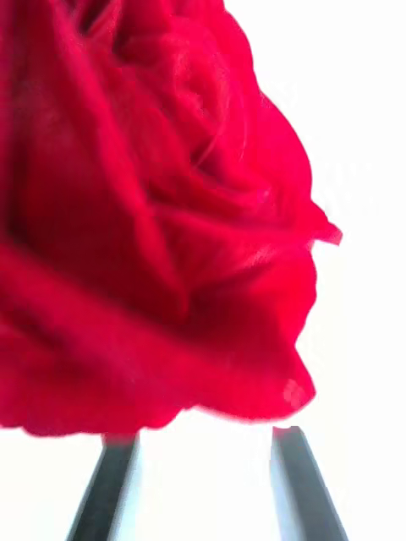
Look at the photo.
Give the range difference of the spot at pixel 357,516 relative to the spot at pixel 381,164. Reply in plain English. 0.069 metres more distance.
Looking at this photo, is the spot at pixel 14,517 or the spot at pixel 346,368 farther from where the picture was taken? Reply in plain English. That's the spot at pixel 14,517.
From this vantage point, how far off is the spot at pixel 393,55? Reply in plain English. Depth: 0.080 metres.
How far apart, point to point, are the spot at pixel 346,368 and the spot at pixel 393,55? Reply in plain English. Just about 0.098 metres.
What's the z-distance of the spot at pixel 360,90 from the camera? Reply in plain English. It's 0.083 metres away.
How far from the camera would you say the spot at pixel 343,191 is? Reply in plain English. The spot at pixel 343,191 sits about 0.094 metres away.
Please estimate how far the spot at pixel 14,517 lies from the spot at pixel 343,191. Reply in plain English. My estimate is 0.221 metres.
